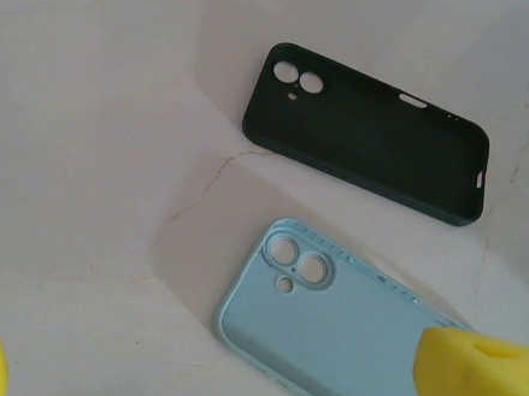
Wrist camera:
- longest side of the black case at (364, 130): 15.1 cm
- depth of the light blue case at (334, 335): 23.4 cm
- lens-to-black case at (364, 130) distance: 29.0 cm
